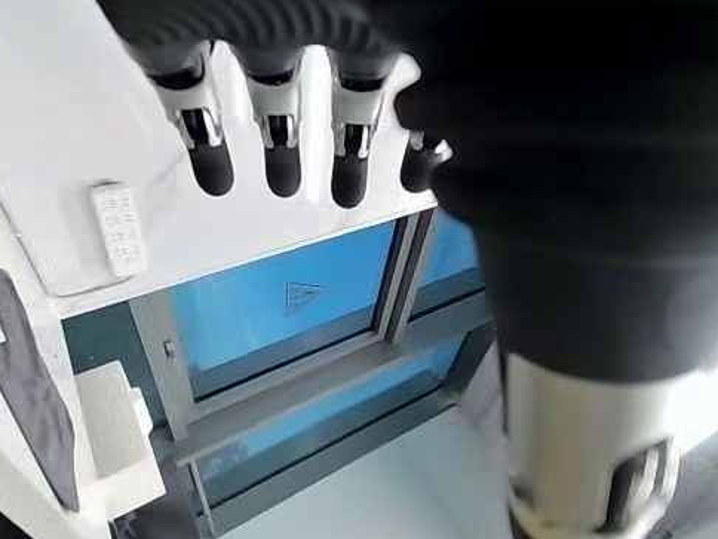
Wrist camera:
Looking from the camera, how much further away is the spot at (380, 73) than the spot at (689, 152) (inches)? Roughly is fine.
3 inches
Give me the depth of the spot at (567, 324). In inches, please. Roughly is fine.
2 inches
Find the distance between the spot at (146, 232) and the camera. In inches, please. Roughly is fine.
39 inches
